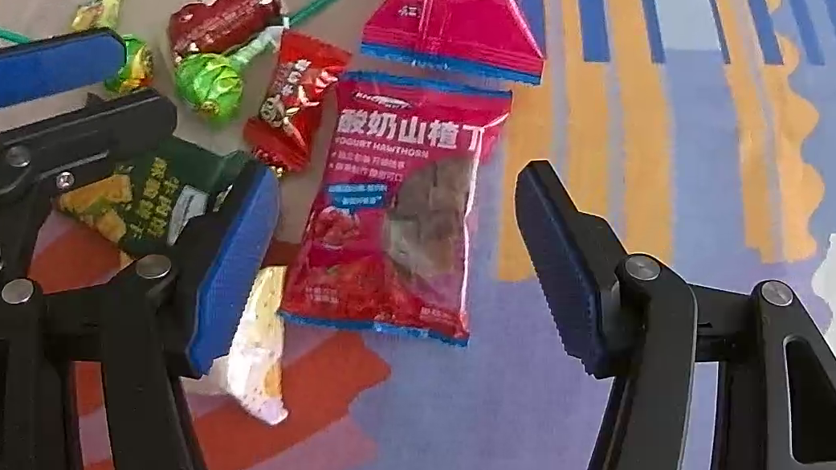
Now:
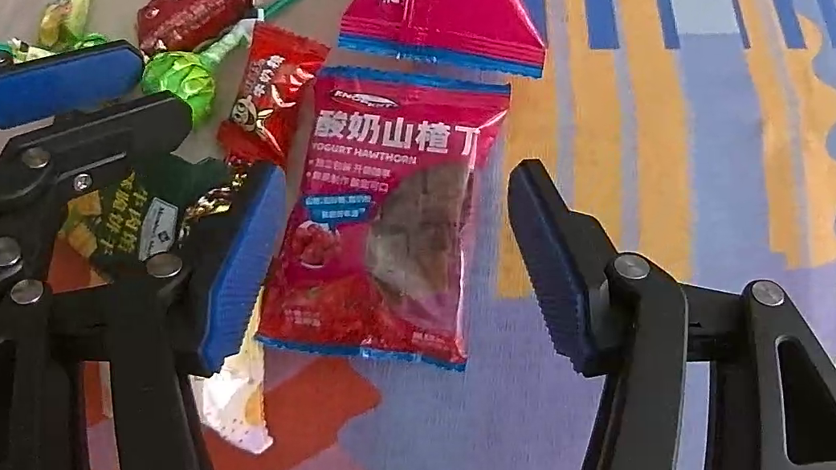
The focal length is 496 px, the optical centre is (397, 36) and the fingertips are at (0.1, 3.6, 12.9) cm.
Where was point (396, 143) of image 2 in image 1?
[411, 139]
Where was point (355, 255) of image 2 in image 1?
[371, 239]
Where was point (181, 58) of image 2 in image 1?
[212, 59]
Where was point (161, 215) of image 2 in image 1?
[192, 202]
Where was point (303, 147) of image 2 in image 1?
[325, 142]
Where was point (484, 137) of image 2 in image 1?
[488, 136]
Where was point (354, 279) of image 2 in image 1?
[370, 260]
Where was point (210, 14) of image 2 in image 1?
[240, 21]
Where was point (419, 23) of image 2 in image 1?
[433, 34]
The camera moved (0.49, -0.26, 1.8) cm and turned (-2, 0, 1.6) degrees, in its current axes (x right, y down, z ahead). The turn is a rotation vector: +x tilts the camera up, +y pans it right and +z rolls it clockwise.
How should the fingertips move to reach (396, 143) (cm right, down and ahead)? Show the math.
In image 1: (411, 139)
Lens distortion: small
With the camera's turn undone = (411, 139) rotated by (2, 0, -1.6) degrees = (414, 121)
Parallax in y = 121 - 143 = -22 px
Pixels from centre = 121 - 36 = 85 px
Depth = (focal length × move down - pixels from centre × move ahead) / parallax = (496 × (-0.26) - 85 × 1.8) / (-22) = (-128.96 - 153) / (-22) = -281.96 / (-22) = 12.8 cm
Right of the camera = (x - centre x) × depth / focal length = (396 - 397) × 12.8 / 496 = 0.0 cm
Down from the camera = (y - centre y) × depth / focal length = (143 - 36) × 12.8 / 496 = 2.8 cm
From the fingertips = (right, down, depth) - fingertips = (0.0, 2.8, 12.8) - (0.1, 3.6, 12.9) = (-0.1, -0.8, -0.1) cm
Would closing now pinch that exact spot? yes
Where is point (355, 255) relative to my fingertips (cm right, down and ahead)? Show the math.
In image 1: (371, 239)
Lens distortion: too large to triangulate
Estimated depth ≈ 11.4 cm
Right of the camera ≈ -1.0 cm
Down from the camera ≈ 5.4 cm
From the fingertips = (right, down, depth) - fingertips = (-1.0, 5.4, 11.4) - (0.1, 3.6, 12.9) = (-1.1, 1.8, -1.5) cm
Would closing now pinch that exact spot? maybe
